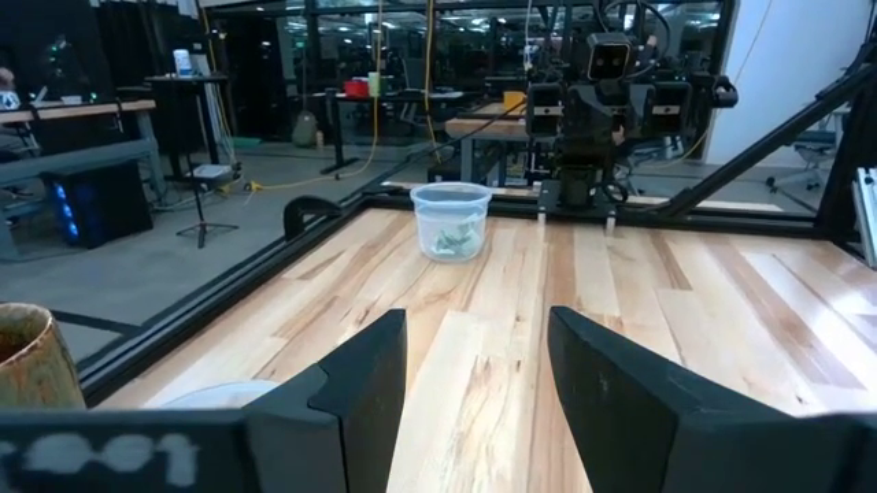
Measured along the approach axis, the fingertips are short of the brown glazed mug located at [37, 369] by 3.5 inches.
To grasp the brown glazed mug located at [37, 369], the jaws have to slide left.
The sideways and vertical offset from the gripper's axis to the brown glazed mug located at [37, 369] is 8.3 inches to the left and 2.9 inches down.
